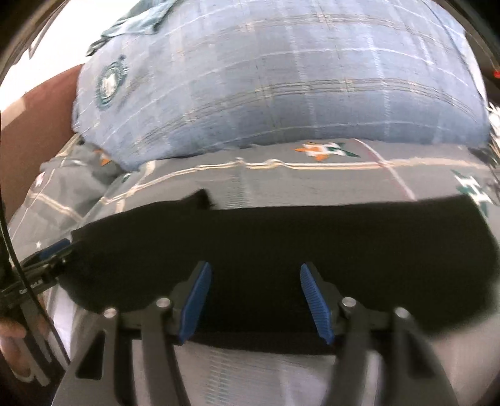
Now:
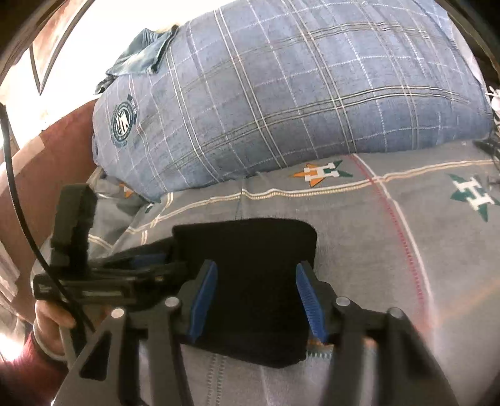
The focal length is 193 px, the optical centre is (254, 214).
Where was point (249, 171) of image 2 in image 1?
[243, 143]
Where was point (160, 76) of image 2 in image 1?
[160, 36]
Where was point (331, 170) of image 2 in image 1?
[336, 149]
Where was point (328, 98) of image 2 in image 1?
[337, 79]
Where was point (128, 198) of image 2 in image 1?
[104, 166]
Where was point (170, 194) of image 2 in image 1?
[151, 162]
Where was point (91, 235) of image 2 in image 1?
[60, 205]
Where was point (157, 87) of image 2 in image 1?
[155, 47]
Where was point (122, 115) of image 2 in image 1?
[110, 76]
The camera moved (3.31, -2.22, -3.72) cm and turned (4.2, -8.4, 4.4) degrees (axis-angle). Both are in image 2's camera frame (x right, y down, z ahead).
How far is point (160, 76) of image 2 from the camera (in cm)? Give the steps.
Match in image 1: (160, 36)
Lens distortion: too large to triangulate
Depth by eye: about 35.0 cm
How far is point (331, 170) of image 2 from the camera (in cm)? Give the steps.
Match in image 1: (336, 149)
Lens distortion: too large to triangulate
Depth by eye: about 30.2 cm
